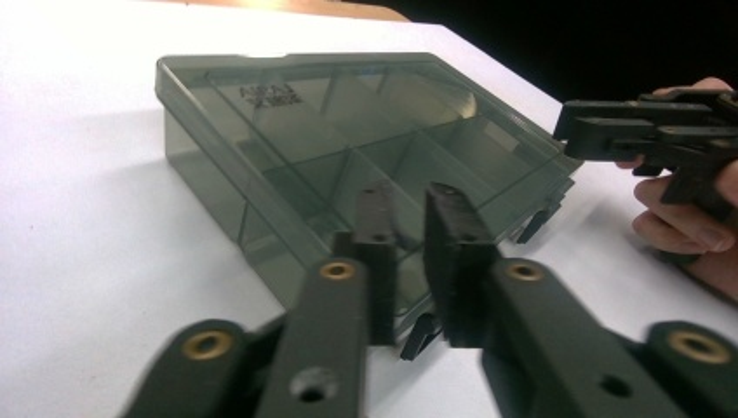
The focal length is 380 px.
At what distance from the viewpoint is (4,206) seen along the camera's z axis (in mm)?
130

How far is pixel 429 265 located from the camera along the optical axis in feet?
0.320

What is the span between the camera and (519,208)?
6.74 inches

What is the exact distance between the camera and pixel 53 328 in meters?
0.109

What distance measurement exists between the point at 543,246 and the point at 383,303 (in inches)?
7.29

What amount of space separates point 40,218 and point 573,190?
1.115 feet

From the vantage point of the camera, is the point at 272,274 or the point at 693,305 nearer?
the point at 272,274

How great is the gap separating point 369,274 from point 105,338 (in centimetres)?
8.9

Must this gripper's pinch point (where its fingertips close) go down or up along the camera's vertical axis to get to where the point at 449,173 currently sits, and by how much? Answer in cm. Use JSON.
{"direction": "up", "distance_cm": 1.9}

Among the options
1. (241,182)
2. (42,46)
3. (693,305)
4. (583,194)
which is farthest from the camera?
(583,194)

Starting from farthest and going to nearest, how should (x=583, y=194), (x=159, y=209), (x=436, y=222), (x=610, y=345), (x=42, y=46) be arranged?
(x=583, y=194), (x=42, y=46), (x=159, y=209), (x=436, y=222), (x=610, y=345)

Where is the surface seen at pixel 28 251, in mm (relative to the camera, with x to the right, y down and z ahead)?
(-111, 14, 122)

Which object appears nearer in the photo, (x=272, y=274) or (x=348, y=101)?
(x=272, y=274)

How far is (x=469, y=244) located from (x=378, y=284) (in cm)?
2.1

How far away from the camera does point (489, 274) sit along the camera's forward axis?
0.246 ft

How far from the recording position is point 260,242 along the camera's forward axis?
13.6 cm

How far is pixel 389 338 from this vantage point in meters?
0.087

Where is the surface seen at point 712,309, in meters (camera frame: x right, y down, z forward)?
(0.237, 0.069, 0.259)

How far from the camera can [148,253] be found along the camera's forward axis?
13.6cm

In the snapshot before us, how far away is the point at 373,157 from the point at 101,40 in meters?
0.182

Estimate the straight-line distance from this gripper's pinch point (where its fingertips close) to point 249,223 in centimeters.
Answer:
5.8

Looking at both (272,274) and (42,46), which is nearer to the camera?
(272,274)

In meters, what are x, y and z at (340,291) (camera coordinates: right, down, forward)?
(-0.005, 0.015, 0.067)

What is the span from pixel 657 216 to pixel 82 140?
1.115 feet

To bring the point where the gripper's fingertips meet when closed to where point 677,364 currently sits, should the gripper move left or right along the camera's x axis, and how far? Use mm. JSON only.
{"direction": "right", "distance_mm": 34}

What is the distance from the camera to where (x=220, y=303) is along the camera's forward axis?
0.436 feet

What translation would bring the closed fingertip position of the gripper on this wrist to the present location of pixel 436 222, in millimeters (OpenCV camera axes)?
(7, 1, -19)
